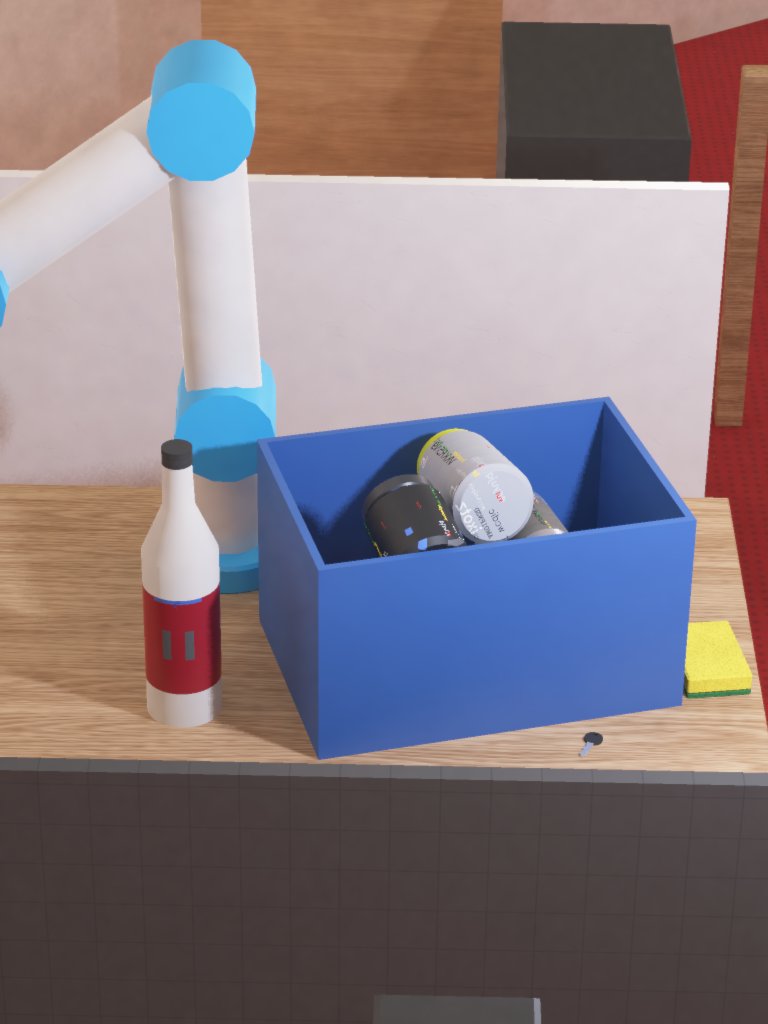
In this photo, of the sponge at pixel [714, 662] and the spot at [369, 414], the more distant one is the spot at [369, 414].
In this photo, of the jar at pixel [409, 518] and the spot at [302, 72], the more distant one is the spot at [302, 72].
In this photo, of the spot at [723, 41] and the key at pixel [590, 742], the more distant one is the spot at [723, 41].
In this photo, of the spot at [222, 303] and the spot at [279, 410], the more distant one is the spot at [279, 410].
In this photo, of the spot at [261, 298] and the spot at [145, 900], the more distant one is the spot at [261, 298].
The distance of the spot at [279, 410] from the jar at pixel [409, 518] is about 2.8 feet.
